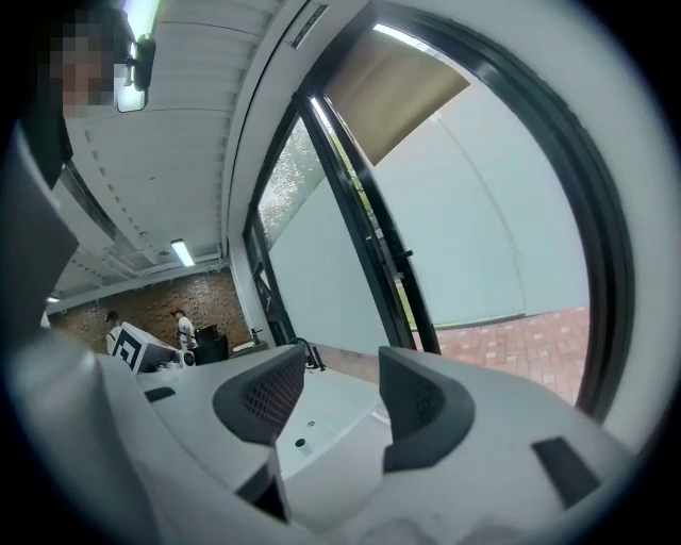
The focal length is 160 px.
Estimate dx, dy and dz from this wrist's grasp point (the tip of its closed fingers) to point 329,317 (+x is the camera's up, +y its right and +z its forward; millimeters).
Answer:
(-331, -88, 1106)

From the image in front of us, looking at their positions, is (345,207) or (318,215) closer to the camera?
(345,207)

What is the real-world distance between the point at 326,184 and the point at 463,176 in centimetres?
75.2

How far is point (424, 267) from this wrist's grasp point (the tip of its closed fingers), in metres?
0.647

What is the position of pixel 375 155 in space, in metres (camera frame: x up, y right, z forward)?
(0.560, 0.167, 0.680)

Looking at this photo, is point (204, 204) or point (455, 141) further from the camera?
point (204, 204)

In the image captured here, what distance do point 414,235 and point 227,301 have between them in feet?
13.799

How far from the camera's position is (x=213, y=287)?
3.208 m

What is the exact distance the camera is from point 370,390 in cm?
65.7

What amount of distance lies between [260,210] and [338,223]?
1631 millimetres

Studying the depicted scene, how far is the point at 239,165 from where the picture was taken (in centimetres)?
136.9

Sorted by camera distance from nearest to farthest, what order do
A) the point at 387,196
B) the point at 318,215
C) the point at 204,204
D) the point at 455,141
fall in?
the point at 455,141 < the point at 387,196 < the point at 318,215 < the point at 204,204

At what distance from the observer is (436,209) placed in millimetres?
544

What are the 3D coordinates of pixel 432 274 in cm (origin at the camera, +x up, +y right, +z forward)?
(-2.2, 38.3, 61.3)

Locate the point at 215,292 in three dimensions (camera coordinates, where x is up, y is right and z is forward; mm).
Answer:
(-560, -3028, 3216)

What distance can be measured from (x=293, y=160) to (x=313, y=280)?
1027 mm

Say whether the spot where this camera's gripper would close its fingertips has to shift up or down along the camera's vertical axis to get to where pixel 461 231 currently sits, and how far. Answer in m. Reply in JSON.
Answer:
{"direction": "up", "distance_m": 0.190}

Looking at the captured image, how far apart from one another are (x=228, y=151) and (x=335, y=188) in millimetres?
1386

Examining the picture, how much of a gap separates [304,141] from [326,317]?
1.391 m

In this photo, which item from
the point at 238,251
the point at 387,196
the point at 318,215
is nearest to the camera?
the point at 387,196

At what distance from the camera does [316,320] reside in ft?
4.564

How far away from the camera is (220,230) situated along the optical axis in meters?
2.504

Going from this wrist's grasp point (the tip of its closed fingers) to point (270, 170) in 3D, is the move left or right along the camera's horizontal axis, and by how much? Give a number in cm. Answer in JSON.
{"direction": "left", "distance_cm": 75.6}

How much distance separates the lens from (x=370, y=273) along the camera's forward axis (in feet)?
2.316

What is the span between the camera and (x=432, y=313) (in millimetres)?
637

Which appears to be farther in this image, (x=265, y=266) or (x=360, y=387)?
(x=265, y=266)

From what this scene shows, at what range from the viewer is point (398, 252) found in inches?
27.78
